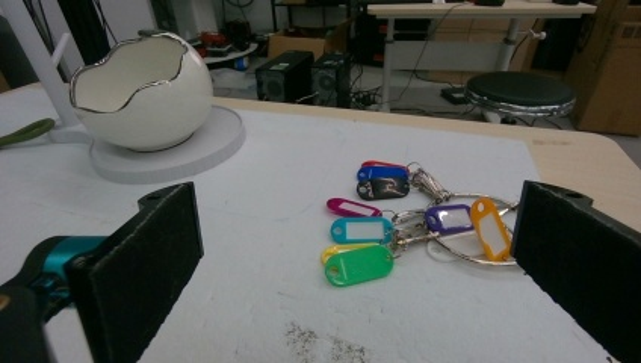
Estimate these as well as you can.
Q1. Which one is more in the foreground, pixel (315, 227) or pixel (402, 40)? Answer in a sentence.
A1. Pixel (315, 227) is closer.

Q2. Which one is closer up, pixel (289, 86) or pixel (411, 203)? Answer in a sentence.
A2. Pixel (411, 203) is the nearer one.

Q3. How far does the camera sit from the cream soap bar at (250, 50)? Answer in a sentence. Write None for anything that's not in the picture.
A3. None

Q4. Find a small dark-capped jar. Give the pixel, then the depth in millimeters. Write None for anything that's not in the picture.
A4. None

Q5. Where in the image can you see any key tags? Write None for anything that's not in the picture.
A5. (372, 232)

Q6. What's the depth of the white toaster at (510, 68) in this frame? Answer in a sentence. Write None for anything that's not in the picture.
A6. None

